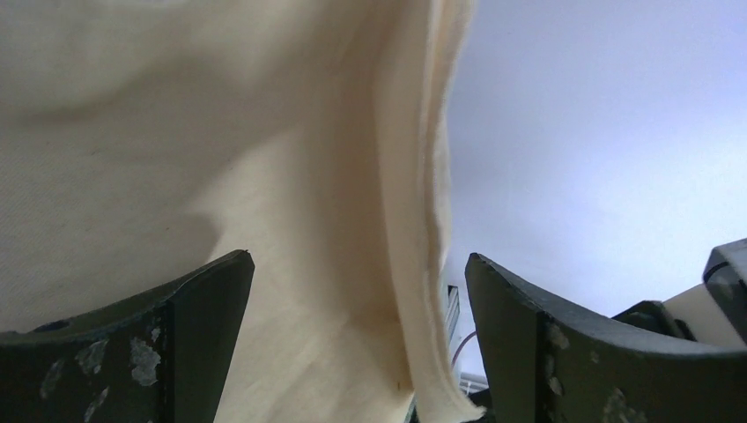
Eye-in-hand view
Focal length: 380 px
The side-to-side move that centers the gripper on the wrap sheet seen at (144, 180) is 2.6 inches to the left.
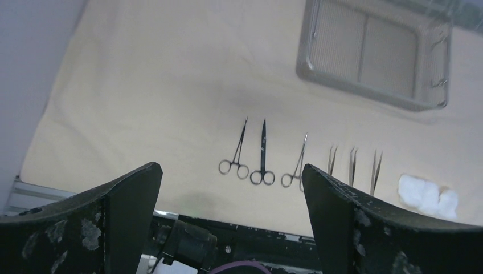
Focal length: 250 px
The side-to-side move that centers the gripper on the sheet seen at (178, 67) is 4.8 inches to the left.
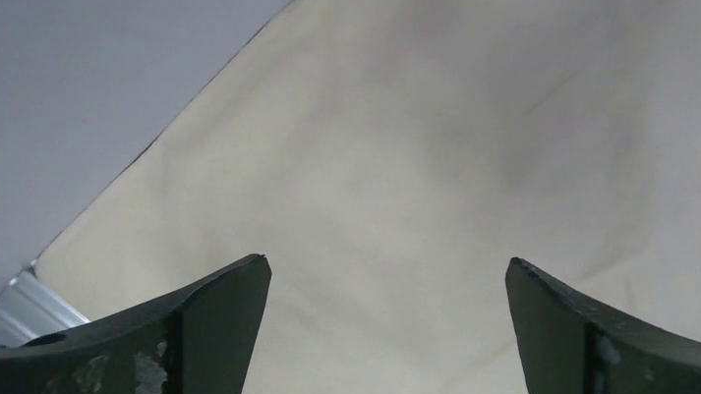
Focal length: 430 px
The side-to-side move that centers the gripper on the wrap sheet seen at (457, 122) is 1.7 inches to the right.
